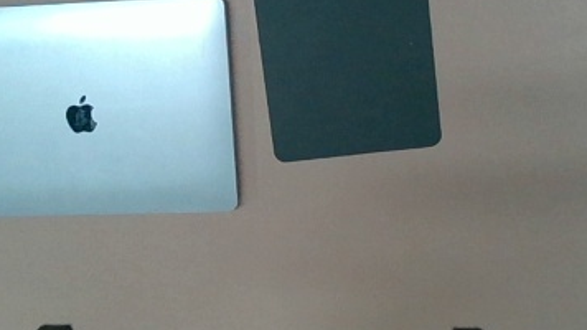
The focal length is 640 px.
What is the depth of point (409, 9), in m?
0.603
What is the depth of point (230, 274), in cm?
66.1
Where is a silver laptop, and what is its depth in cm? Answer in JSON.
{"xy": [86, 108], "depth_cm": 63.3}
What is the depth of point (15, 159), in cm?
64.8
